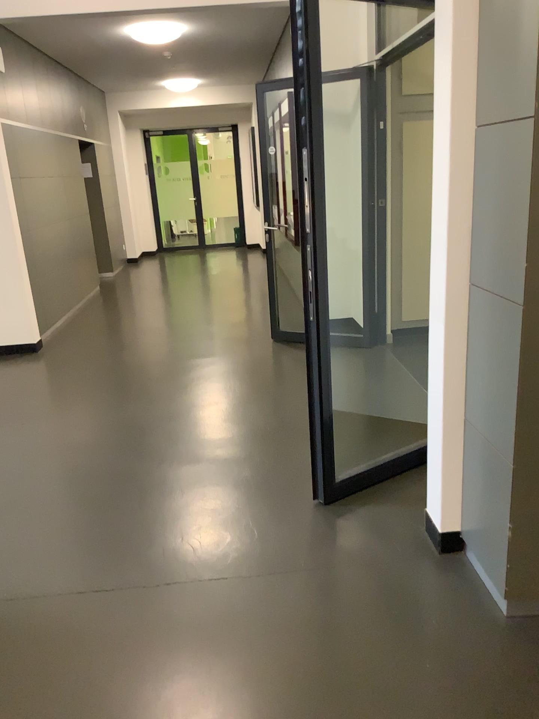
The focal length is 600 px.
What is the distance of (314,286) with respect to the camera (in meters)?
2.49

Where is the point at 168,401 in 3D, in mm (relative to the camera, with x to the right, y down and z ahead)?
(-709, 355, 4238)

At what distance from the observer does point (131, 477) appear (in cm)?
317

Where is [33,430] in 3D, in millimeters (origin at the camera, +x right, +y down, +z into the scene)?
(-1540, 513, 3920)

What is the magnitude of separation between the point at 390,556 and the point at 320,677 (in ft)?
2.17

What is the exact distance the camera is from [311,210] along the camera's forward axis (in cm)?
240

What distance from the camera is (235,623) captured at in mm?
2094

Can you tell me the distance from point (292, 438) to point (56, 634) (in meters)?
1.79

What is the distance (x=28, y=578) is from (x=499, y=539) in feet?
5.95

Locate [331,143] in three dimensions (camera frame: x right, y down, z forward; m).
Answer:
(0.49, -1.61, 4.62)

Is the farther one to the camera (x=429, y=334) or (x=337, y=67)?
(x=337, y=67)

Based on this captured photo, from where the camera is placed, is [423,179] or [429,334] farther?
[423,179]

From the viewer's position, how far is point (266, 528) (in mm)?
2646

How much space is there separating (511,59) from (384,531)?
6.02 feet

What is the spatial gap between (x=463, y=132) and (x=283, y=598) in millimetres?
1734

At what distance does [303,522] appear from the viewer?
2.68 m

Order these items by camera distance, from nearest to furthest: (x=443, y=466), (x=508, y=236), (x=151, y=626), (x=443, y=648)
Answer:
(x=508, y=236)
(x=443, y=648)
(x=151, y=626)
(x=443, y=466)

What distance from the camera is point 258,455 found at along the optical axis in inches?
132

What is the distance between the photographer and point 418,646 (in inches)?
76.5

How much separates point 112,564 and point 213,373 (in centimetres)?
243

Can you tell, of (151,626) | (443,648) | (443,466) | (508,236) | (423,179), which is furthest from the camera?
(423,179)

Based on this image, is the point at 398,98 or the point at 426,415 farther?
the point at 398,98

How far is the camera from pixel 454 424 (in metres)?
2.21
